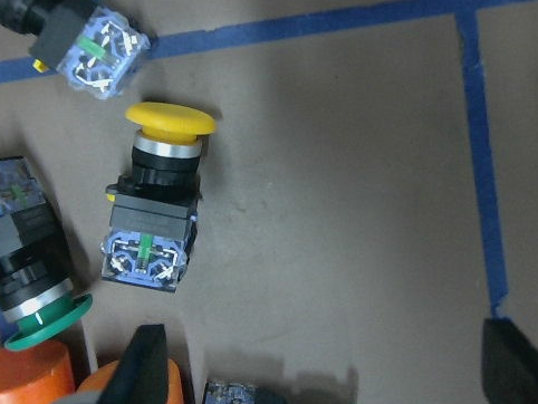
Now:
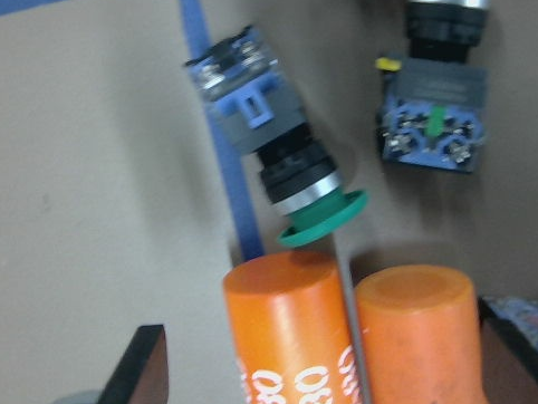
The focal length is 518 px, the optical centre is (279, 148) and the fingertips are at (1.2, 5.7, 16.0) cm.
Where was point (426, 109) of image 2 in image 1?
[137, 237]
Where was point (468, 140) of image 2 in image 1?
[171, 263]
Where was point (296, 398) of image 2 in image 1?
out of view
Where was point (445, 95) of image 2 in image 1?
[151, 227]
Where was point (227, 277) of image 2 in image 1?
out of view
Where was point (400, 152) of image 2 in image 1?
[116, 270]
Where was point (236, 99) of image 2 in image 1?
out of view
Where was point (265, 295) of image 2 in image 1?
out of view
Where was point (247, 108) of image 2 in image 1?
out of view
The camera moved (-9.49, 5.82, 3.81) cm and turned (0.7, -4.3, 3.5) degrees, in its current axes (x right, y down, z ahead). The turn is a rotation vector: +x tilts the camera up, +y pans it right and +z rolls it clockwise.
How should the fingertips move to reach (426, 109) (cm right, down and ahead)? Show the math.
Match in image 1: (137, 237)
Lens distortion: small
Corrected for the turn = (137, 237) rotated by (-0.7, 4.3, -3.5) degrees = (183, 249)
Parallax in x = 183 − 426 = -243 px
Pixels from centre = 183 − 279 = -96 px
Depth = (focal length × move right − pixels from centre × move ahead) / parallax = (518 × (-9.49) − (-96) × 3.81) / (-243) = (-4915.82 − (-365.76)) / (-243) = -4550.06 / (-243) = 18.7 cm
Right of the camera = (x − centre x) × depth / focal length = (426 − 279) × 18.7 / 518 = 5.3 cm
Down from the camera = (y − centre y) × depth / focal length = (109 − 148) × 18.7 / 518 = -1.4 cm
Offset = (right, down, depth) − fingertips = (5.3, -1.4, 18.7) − (1.2, 5.7, 16.0) = (4.1, -7.1, 2.7) cm
Between the fingers? no
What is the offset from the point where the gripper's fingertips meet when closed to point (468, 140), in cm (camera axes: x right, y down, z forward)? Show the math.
Match in image 1: (171, 263)
Lens distortion: small
Corrected for the turn = (171, 263) rotated by (-0.7, 4.3, -3.5) degrees = (218, 273)
Parallax in x = 218 − 468 = -250 px
Pixels from centre = 218 − 279 = -61 px
Depth = (focal length × move right − pixels from centre × move ahead) / parallax = (518 × (-9.49) − (-61) × 3.81) / (-250) = (-4915.82 − (-232.41)) / (-250) = -4683.41 / (-250) = 18.7 cm
Right of the camera = (x − centre x) × depth / focal length = (468 − 279) × 18.7 / 518 = 6.8 cm
Down from the camera = (y − centre y) × depth / focal length = (140 − 148) × 18.7 / 518 = -0.3 cm
Offset = (right, down, depth) − fingertips = (6.8, -0.3, 18.7) − (1.2, 5.7, 16.0) = (5.6, -6.0, 2.7) cm
Between the fingers? no
